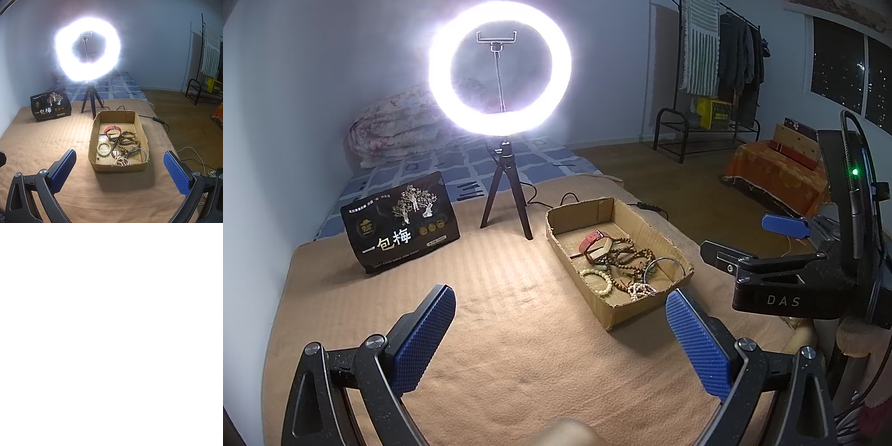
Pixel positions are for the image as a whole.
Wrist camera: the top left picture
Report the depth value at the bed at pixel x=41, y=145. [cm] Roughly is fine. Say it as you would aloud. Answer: Thirty-seven centimetres
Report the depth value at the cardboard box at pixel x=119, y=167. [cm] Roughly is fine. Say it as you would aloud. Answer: Twenty-five centimetres
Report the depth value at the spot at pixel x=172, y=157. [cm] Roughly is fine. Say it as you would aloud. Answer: Eight centimetres
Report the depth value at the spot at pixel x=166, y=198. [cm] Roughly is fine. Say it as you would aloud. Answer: Nineteen centimetres
